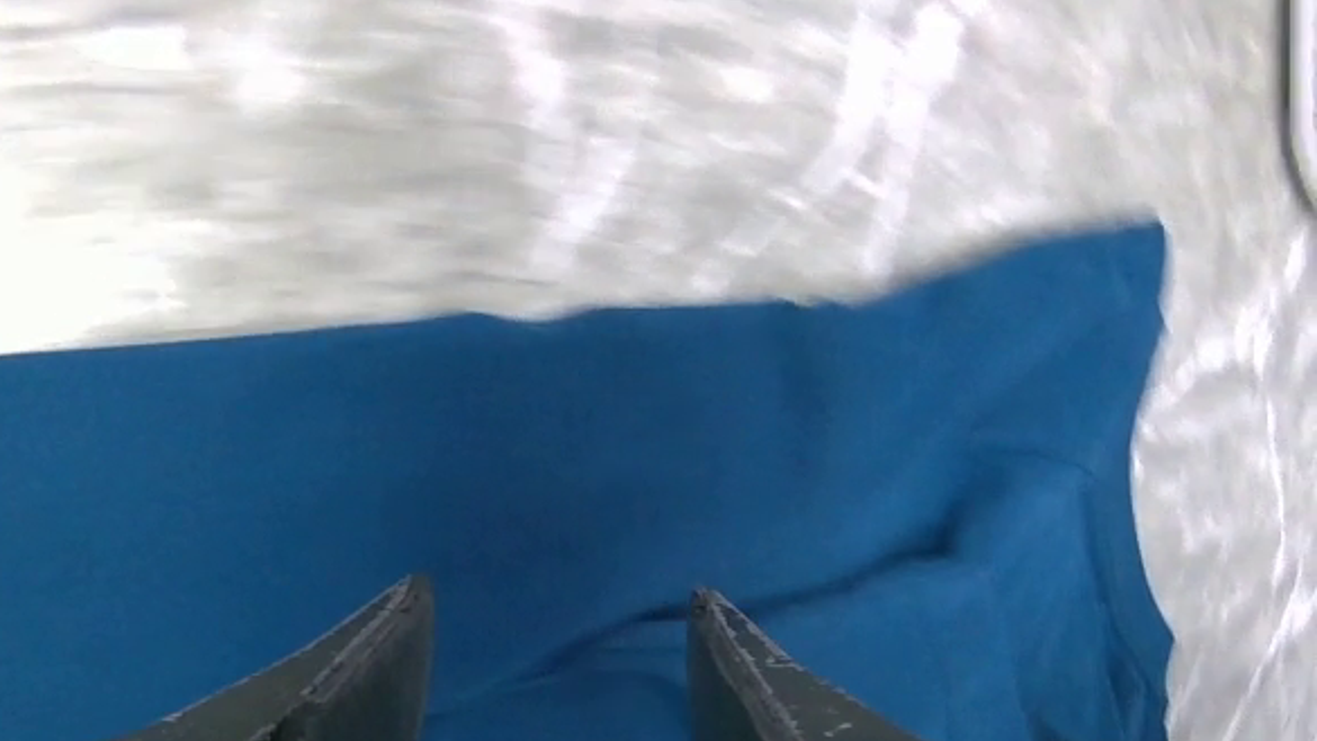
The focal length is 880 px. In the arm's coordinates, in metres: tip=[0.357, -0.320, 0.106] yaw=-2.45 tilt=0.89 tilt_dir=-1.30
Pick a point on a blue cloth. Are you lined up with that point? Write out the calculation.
Blue cloth: at (118, 528)
Going straight down, the gripper lands at: (430, 545)
Gap right in the picture ~ -0.069 m
Gap up in the picture ~ 0.006 m
Picture right, in the arm's axes = (cos(yaw), sin(yaw)) = (cos(-2.45), sin(-2.45)) = (-0.770, -0.638)
Picture up, in the arm's axes = (-sin(yaw), cos(yaw)) = (0.638, -0.770)
Move = gap right * picture right + gap up * picture up = -0.069 * (-0.770, -0.638) + 0.006 * (0.638, -0.770) = (0.057, 0.039) m
Target = tip + move = (0.357, -0.320) + (0.057, 0.039) = (0.414, -0.281) m
Length of the move = sqrt(0.057**2 + 0.039**2) = 0.069 m
Lined up (within 0.02 m)? 0.069 >= 0.02, so no
